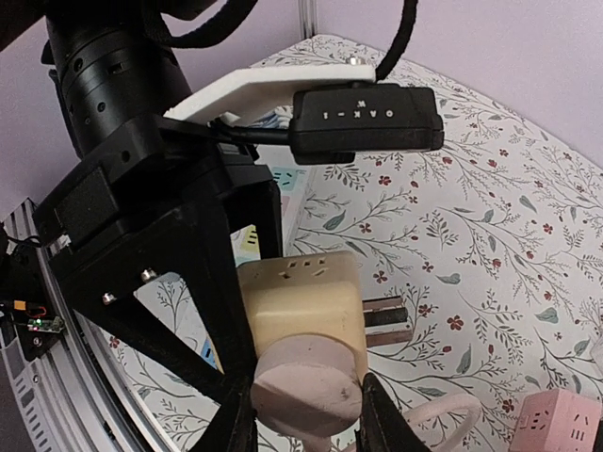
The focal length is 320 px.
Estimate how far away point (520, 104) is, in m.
0.467
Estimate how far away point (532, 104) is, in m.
0.448
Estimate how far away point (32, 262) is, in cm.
35.0
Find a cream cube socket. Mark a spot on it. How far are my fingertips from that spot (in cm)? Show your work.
Where the fingertips would meet: at (306, 390), depth ~ 9.3 cm
Cream cube socket: at (306, 294), depth ~ 10.4 cm
Forward = object depth - fingertip depth = 10.4 - 9.3 = 1.1 cm
Right of the fingertips ~ 0.0 cm
Down from the fingertips ~ -3.0 cm
Straight-line distance = sqrt(forward**2 + right**2 + down**2) = sqrt(1.1**2 + 0.0**2 + (-3.0)**2) = 3.2 cm
